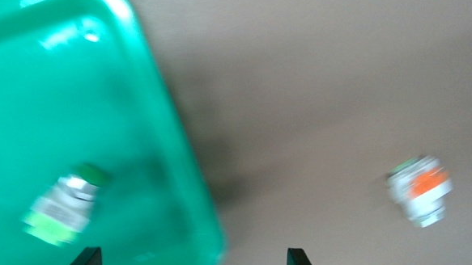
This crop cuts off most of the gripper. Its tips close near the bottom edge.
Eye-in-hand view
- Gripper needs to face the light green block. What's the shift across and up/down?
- 11 centimetres left, 0 centimetres up
